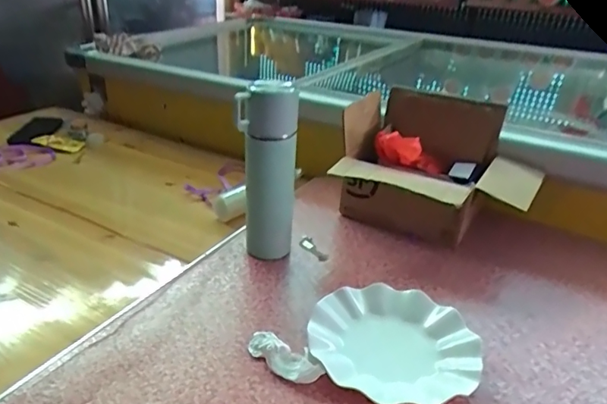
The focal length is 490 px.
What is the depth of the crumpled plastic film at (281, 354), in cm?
53.8
